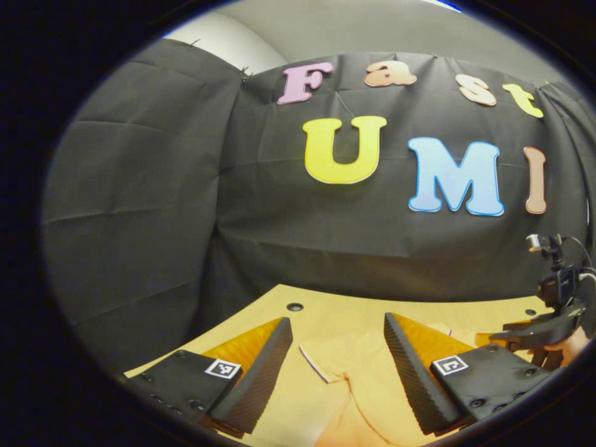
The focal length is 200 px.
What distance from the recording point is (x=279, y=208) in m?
0.791

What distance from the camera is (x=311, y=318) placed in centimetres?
51.2

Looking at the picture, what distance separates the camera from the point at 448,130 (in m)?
0.509

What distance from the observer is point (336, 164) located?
69.6 cm

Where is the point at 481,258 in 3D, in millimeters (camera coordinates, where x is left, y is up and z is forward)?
(-611, -135, 448)

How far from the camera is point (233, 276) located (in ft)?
3.005

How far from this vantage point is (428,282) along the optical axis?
0.540 meters

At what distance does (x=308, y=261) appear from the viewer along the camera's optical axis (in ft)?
2.395

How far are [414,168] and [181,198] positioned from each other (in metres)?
0.945

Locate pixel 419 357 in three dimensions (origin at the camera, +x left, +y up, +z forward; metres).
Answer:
(-0.057, -0.078, 0.064)

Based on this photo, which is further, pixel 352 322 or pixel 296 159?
pixel 296 159

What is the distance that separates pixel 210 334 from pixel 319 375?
0.297 metres

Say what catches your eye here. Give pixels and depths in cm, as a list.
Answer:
- spread sleeve (326,357): 34.0 cm

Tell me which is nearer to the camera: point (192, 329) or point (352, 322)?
point (352, 322)

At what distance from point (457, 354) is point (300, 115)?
37.86 inches

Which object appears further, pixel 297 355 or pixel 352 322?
pixel 352 322

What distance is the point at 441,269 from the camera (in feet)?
1.711

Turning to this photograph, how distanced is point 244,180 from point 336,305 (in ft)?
2.299
